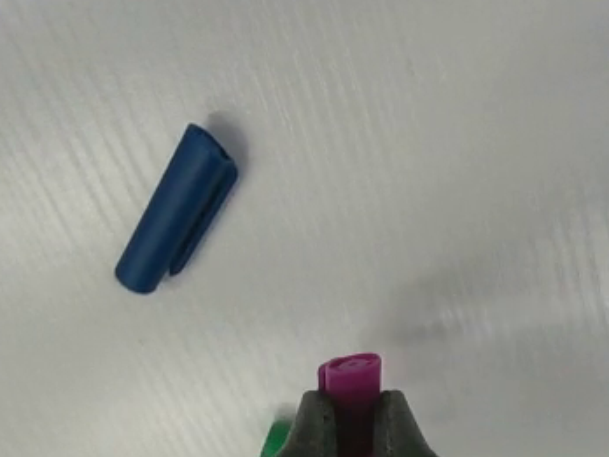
(1) If the wrist turned the camera away from the blue cap at 202,174, would it be turning left or right?
Solution: right
(2) Suppose someone at the camera is told the purple cap at 349,380 is leftward of the blue cap at 202,174. Were they told the truth?
Solution: no
